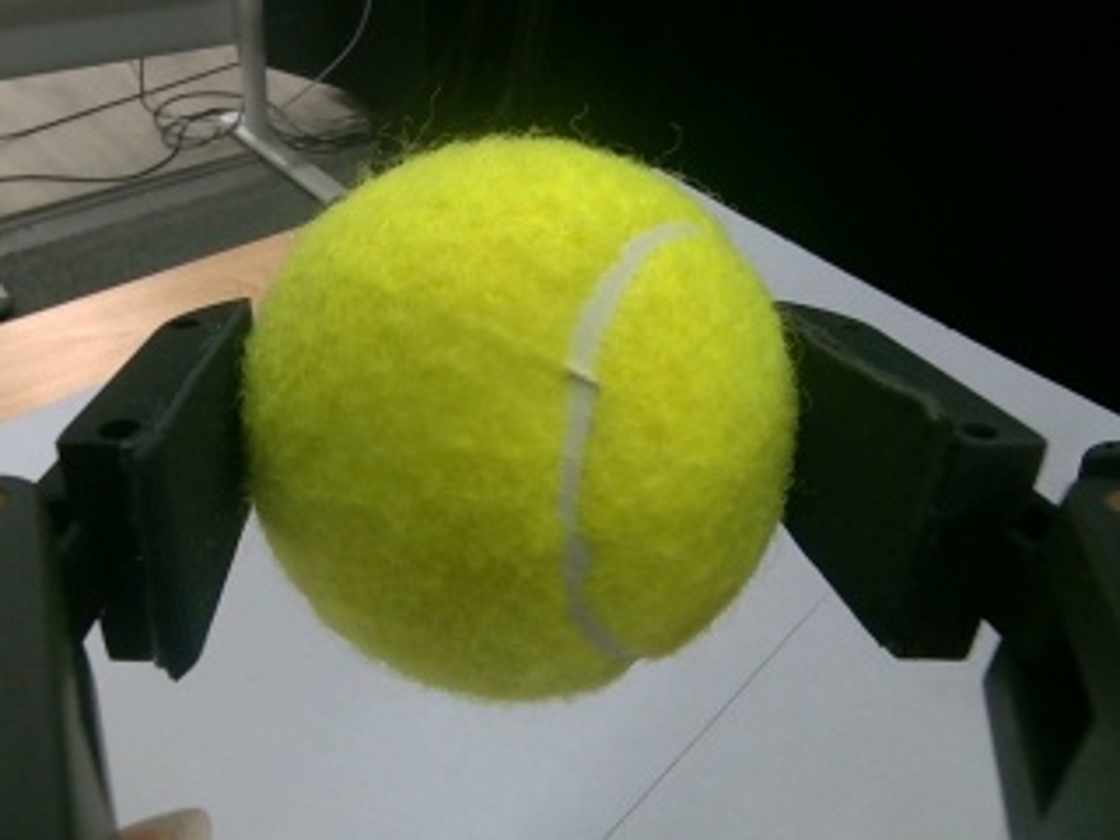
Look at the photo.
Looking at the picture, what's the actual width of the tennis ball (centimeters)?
6.7 cm
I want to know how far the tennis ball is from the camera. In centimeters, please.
7.8 cm
